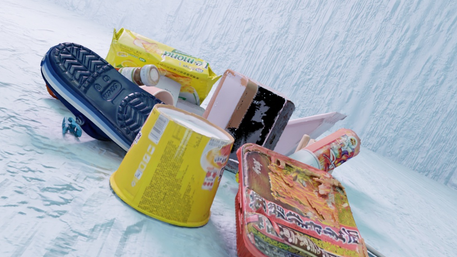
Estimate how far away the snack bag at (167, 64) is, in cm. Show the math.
Endpoints: (111, 42), (211, 88)
True size ~ 24.0 cm
Apparent size = sqrt((211 - 111)**2 + (88 - 42)**2) = 110 px
Focal length ~ 410 px
Distance from the camera = focal length * true size / apparent size = 410 * 24.0 / 110 = 89.5 cm
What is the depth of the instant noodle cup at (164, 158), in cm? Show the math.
Endpoints: (192, 113), (153, 218)
True size ~ 14.1 cm
Apparent size = sqrt((192 - 153)**2 + (218 - 113)**2) = 112 px
Distance from the camera = focal length * true size / apparent size = 410 * 14.1 / 112 = 51.6 cm
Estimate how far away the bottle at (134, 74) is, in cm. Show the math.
Endpoints: (42, 70), (170, 92)
True size ~ 21.4 cm
Apparent size = sqrt((170 - 42)**2 + (92 - 70)**2) = 130 px
Distance from the camera = focal length * true size / apparent size = 410 * 21.4 / 130 = 67.5 cm
